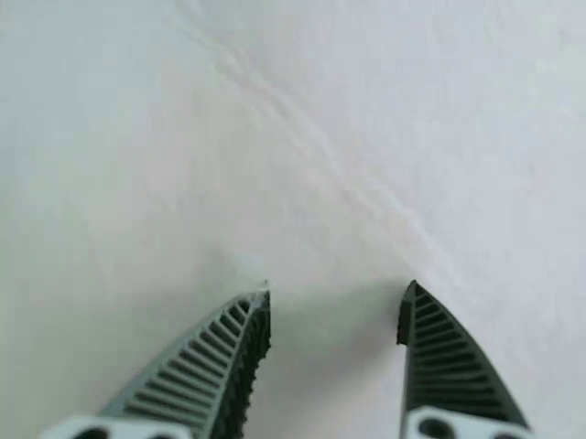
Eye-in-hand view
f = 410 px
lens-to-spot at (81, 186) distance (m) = 0.15
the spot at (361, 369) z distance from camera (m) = 0.14
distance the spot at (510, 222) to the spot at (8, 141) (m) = 0.18
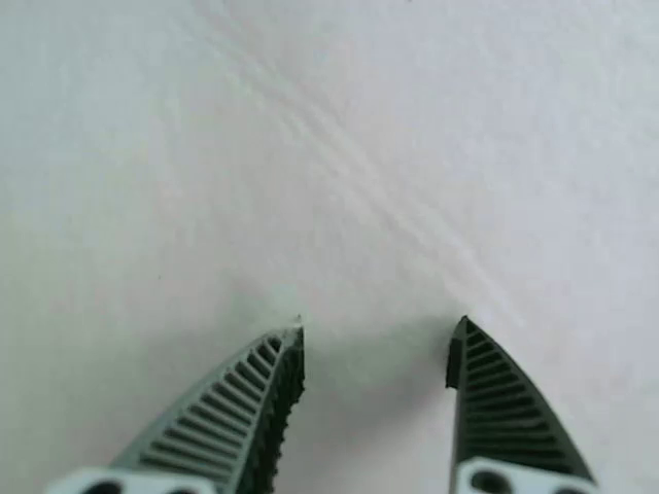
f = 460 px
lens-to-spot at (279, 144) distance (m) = 0.14
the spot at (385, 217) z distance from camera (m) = 0.13
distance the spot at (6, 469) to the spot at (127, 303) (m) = 0.07
